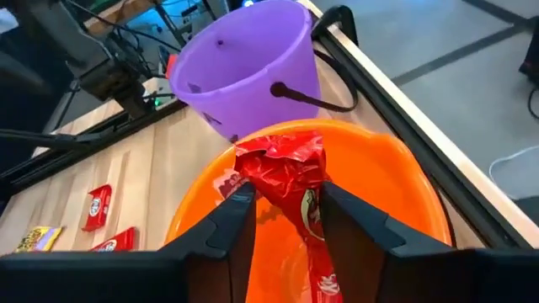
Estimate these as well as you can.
Camera-relative depth: does the orange bucket seen at (x=396, y=194) move closer or farther to get to the red candy bar seen at (x=290, y=181)? closer
Which way along the left-right axis of the frame is the hand from the orange bucket seen at (x=396, y=194)? left
Compared to the orange bucket seen at (x=396, y=194), does the red candy bar seen at (x=290, y=181) lie to the left or the right in this wrist-camera image? left
